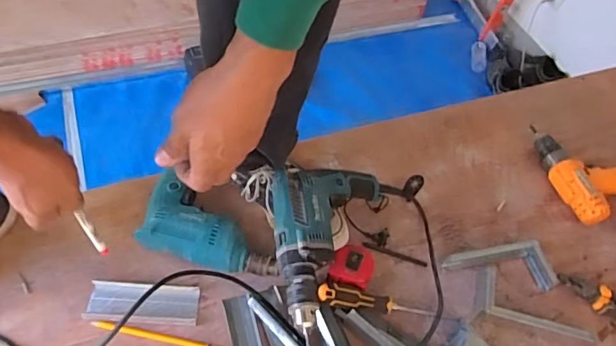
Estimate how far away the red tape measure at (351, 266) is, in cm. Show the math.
Opposite edges: (334, 258), (373, 271)
Real size across the view ~ 6.3 cm
Size in pixels = sqrt((373 - 334)**2 + (271 - 258)**2) = 41 px
Focal length ~ 490 px
Distance from the camera = focal length * real size / size in pixels = 490 * 6.3 / 41 = 75.3 cm
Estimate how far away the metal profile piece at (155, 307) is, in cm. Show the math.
Opposite edges: (89, 299), (198, 306)
Real size across the view ~ 15.4 cm
Size in pixels = sqrt((198 - 89)**2 + (306 - 299)**2) = 109 px
Distance from the camera = focal length * real size / size in pixels = 490 * 15.4 / 109 = 69.2 cm
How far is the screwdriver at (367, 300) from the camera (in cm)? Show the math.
Opposite edges: (317, 296), (435, 313)
Real size across the view ~ 17.2 cm
Size in pixels = sqrt((435 - 317)**2 + (313 - 296)**2) = 119 px
Distance from the camera = focal length * real size / size in pixels = 490 * 17.2 / 119 = 70.8 cm
